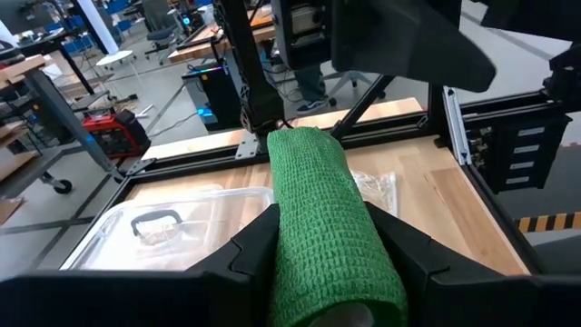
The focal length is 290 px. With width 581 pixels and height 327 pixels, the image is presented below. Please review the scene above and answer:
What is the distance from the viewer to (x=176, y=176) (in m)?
0.72

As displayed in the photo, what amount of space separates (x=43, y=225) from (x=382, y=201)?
262.1 centimetres

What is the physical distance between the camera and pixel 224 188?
644 millimetres

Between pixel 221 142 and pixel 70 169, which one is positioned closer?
pixel 221 142

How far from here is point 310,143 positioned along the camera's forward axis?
4.59 inches

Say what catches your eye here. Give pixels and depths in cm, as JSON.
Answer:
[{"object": "roll", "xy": [331, 237], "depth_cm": 7.4}]

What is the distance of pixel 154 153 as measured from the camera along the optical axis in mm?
843

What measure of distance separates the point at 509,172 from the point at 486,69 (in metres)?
0.67

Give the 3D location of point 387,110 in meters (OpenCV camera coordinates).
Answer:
(0.234, -0.137, 0.725)

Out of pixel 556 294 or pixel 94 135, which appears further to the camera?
pixel 94 135

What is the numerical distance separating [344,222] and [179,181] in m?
0.69

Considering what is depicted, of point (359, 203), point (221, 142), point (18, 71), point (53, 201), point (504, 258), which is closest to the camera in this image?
point (359, 203)

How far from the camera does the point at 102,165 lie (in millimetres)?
2236

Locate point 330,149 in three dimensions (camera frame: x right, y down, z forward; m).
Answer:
(0.015, -0.006, 0.114)

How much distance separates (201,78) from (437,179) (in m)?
2.19

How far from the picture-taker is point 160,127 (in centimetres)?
297.7

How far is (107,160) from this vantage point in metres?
2.26

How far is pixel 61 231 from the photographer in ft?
6.74
